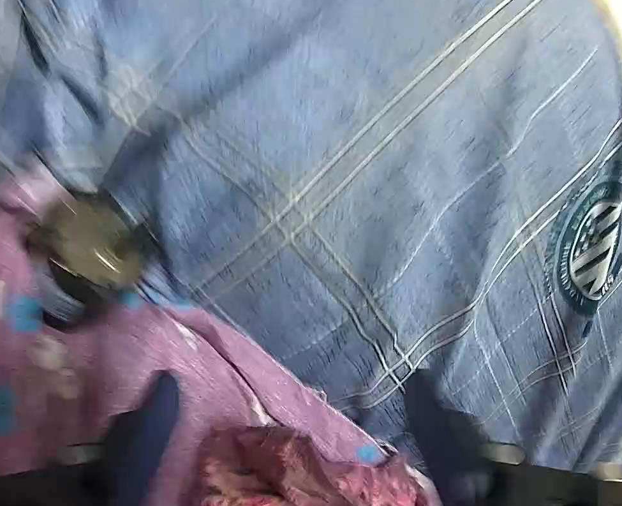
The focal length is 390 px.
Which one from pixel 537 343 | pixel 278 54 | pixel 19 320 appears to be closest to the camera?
pixel 19 320

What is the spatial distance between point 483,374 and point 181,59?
0.34 m

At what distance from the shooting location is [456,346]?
0.30 metres

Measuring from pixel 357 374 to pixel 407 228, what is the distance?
0.12 meters

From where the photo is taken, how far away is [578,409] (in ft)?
1.27

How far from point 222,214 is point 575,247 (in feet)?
0.98

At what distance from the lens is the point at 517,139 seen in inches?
9.75

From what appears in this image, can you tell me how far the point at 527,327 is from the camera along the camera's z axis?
320mm

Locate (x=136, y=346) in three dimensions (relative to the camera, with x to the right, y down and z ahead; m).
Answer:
(-0.090, 0.048, 0.185)

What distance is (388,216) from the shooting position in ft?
0.80

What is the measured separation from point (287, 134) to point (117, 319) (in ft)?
0.44

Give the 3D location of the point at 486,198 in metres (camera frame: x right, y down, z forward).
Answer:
(0.125, -0.040, 0.258)

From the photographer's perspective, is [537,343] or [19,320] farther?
[537,343]

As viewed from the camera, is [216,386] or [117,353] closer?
[117,353]

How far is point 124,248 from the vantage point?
184mm

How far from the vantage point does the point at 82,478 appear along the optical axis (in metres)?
0.06

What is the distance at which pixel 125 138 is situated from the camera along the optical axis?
17.9 cm

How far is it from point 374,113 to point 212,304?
156 mm

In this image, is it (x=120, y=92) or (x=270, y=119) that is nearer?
(x=120, y=92)

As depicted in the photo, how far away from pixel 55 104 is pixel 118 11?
58mm

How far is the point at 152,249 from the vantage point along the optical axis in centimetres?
19.9

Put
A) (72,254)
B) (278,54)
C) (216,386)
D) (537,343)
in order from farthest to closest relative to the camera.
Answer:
(537,343) → (216,386) → (278,54) → (72,254)

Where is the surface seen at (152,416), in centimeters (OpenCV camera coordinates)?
(-3.9, 4.0, 8.4)
